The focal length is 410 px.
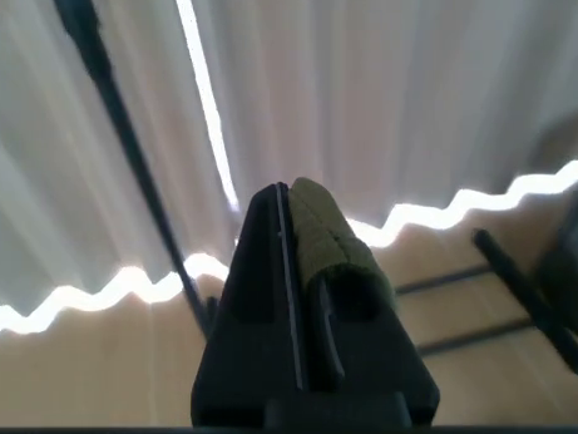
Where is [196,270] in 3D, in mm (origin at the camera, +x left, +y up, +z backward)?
(256, -146, -1098)

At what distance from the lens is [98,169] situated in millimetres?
807

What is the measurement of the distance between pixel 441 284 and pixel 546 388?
0.972 feet

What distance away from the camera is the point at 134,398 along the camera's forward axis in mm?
898

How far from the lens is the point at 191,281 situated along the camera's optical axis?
2.246 ft

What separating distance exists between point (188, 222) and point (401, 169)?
0.54 meters

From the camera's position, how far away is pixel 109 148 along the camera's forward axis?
0.78 m

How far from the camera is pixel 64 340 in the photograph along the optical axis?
1.00 metres

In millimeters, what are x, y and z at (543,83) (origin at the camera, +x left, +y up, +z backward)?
(-569, 301, -953)

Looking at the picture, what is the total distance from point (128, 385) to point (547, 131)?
46.81 inches

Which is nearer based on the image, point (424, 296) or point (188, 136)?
point (188, 136)

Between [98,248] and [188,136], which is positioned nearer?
[188,136]

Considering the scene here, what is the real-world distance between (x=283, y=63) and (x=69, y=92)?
39.0 centimetres

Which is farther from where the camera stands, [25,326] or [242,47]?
[25,326]

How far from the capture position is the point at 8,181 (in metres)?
0.79

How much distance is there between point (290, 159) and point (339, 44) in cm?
26.4

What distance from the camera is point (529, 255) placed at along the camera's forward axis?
1071 millimetres

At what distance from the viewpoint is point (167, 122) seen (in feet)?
2.59

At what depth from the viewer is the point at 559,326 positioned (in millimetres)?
913

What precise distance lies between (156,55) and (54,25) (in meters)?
0.16

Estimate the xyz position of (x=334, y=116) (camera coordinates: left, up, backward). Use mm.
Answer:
(-93, 215, -878)
